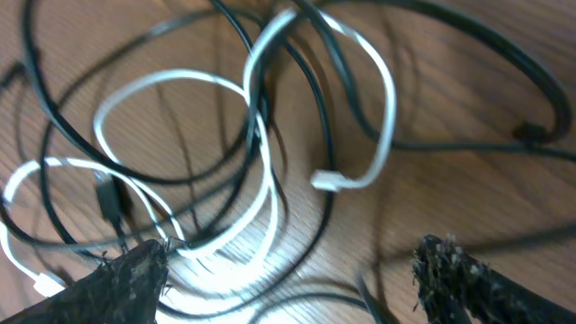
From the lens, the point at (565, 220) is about 6.5 in away.
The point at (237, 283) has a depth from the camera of 7.4 in.
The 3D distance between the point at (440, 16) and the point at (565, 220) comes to 5.4 in.
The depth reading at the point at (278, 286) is 7.3 in.
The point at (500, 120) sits 6.9 in from the camera.
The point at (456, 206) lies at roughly 6.8 in from the camera.
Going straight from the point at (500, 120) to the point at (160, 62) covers 8.9 in.
